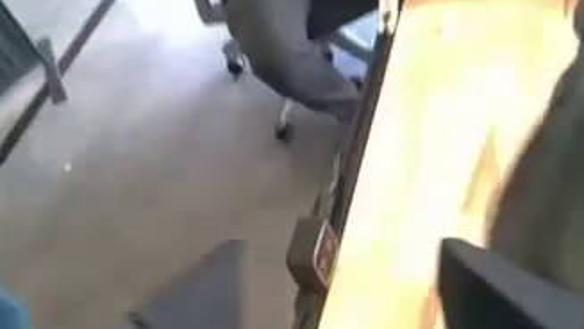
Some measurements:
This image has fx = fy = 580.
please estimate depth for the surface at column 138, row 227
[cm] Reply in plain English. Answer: Somewhere near 178 centimeters.
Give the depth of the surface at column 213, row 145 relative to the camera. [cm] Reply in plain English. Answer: 192 centimeters or so.
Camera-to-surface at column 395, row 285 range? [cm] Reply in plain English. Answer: Somewhere near 50 centimeters.
